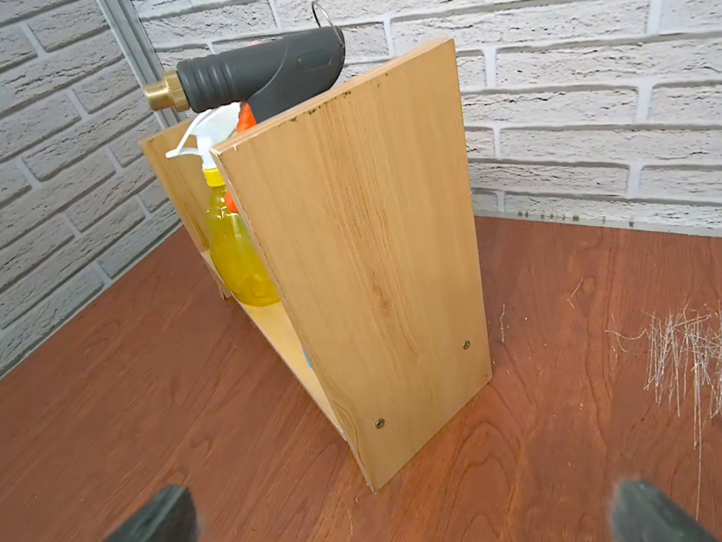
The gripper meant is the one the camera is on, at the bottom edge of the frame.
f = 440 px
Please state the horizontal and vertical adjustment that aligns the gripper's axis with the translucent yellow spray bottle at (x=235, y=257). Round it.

The in-plane displacement from the gripper axis to the translucent yellow spray bottle at (x=235, y=257) amounts to 17 centimetres left and 11 centimetres down.

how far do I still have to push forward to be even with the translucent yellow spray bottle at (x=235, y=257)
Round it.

That'd be 33 centimetres.

